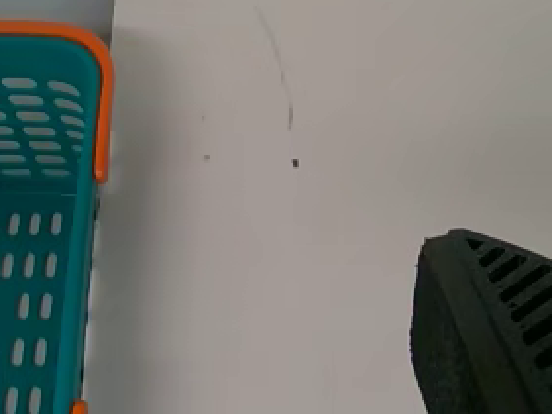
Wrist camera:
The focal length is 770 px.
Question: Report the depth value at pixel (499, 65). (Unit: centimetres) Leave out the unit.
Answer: 53.3

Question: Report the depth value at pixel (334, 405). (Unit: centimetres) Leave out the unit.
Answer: 43.2

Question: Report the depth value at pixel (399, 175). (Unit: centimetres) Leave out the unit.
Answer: 49.5

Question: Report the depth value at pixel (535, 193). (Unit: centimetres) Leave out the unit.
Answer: 49.1

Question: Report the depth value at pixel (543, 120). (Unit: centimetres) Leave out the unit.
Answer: 51.4

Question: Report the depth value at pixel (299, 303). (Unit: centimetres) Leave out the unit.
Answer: 45.8

